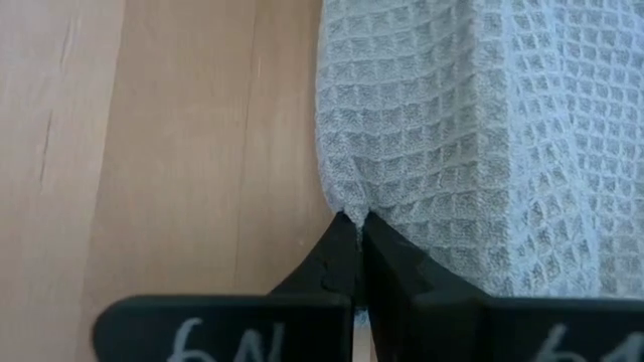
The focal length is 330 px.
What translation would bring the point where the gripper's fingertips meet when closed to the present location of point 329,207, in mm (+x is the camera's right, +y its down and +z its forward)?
(-8, -10, 1)

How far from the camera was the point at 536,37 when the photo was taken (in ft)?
0.385

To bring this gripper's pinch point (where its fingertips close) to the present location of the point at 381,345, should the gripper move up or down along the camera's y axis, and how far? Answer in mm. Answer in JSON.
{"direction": "down", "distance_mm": 20}

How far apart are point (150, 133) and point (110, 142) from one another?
0.041ft

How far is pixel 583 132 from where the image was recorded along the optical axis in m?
0.129

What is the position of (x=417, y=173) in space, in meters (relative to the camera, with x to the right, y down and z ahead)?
(0.033, -0.003, 0.110)

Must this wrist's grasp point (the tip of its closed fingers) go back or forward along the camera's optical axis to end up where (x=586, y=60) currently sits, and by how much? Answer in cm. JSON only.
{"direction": "forward", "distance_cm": 2.3}

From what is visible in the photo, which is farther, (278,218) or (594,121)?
(594,121)

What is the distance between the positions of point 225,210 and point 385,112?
64mm

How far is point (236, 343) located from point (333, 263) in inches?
1.42

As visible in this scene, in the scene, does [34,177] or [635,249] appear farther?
[635,249]

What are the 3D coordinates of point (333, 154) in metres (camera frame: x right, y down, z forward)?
(0.004, -0.009, 0.110)

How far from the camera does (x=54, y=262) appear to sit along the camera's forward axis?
96mm

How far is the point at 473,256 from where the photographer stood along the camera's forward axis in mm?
100

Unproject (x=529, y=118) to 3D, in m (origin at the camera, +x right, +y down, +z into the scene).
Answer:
(0.071, -0.022, 0.110)

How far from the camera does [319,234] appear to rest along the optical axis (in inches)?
4.23

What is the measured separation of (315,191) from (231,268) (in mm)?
36

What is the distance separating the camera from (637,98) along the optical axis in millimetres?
134

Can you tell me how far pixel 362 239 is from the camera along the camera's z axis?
9.2 centimetres

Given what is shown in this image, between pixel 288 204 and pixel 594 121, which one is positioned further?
pixel 594 121

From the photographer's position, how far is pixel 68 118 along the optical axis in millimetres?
102

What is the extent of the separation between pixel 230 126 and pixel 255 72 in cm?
2.1

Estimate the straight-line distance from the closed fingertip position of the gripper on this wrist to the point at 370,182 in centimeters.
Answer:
2.0

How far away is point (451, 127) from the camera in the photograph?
0.108m
